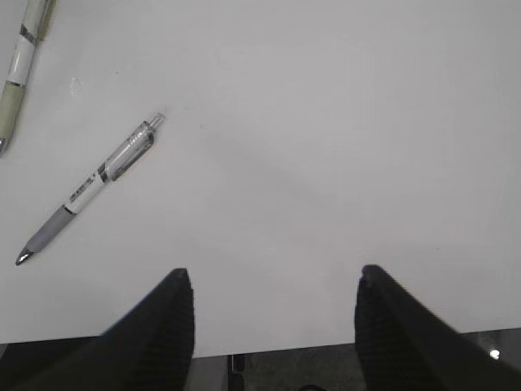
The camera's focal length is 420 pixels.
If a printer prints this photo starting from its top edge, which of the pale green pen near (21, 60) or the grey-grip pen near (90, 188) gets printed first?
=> the pale green pen
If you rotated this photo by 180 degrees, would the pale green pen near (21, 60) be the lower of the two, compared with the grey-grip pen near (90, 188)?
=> yes
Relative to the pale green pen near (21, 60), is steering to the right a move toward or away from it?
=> away from
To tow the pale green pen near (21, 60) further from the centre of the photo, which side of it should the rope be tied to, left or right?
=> left
